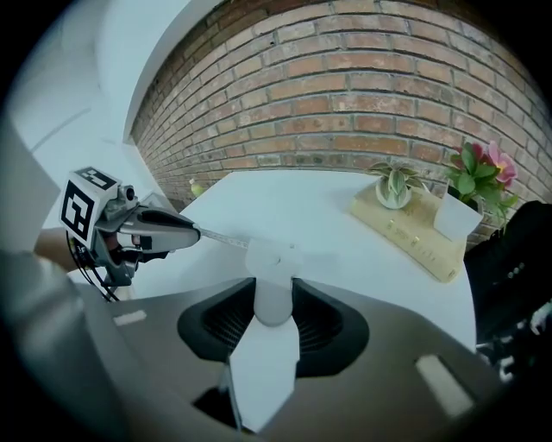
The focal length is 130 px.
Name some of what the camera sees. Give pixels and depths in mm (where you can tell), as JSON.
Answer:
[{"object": "white tape measure case", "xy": [272, 269], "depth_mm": 108}, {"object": "thin tape", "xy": [220, 236]}]

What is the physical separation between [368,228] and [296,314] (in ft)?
0.706

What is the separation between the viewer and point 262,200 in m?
0.368

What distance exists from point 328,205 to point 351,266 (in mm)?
152

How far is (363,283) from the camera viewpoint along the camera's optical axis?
0.156 m

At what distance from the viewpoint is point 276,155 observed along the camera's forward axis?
1.570ft

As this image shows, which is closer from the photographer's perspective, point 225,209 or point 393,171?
point 393,171

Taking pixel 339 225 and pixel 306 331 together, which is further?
pixel 339 225

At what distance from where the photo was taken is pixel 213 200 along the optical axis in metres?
0.440

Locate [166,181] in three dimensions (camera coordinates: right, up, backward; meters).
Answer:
(-1.199, 0.376, -1.167)

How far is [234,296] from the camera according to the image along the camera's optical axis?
0.072m

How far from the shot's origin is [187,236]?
151 mm

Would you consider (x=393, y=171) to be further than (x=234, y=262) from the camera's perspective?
No

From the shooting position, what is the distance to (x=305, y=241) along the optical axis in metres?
0.236

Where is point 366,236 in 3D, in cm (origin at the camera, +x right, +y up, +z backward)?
(16.4, -3.8, -20.8)

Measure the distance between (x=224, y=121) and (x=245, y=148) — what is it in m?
0.152

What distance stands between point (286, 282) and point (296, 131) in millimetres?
444

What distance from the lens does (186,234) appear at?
150mm
